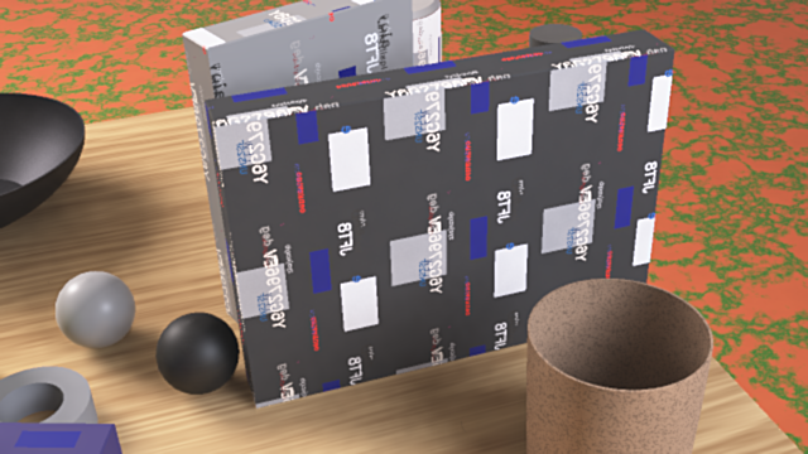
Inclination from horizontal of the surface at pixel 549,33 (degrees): 0°
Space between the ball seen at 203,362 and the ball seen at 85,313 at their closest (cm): 3.3 cm
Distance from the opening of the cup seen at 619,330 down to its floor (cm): 7.9 cm
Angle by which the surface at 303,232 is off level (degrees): 90°
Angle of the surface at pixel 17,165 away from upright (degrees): 58°
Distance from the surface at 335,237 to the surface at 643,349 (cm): 15.5 cm
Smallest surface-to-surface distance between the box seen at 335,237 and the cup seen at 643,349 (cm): 6.0 cm
